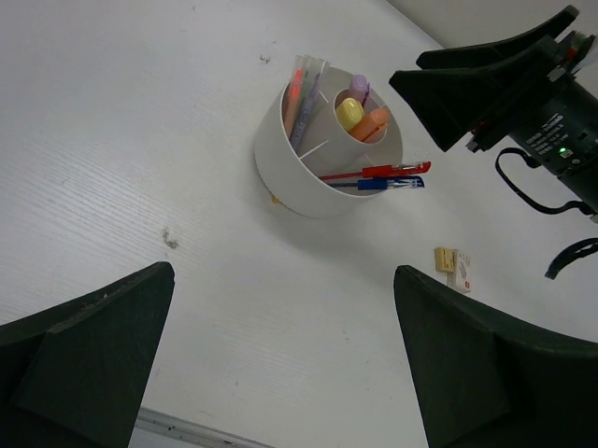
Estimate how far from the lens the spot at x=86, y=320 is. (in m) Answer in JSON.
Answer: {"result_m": 0.089}
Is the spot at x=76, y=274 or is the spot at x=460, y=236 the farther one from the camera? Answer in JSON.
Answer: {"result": "spot at x=460, y=236"}
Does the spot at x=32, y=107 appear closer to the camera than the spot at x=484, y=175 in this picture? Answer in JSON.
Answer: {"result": true}
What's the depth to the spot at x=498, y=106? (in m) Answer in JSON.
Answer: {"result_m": 0.266}
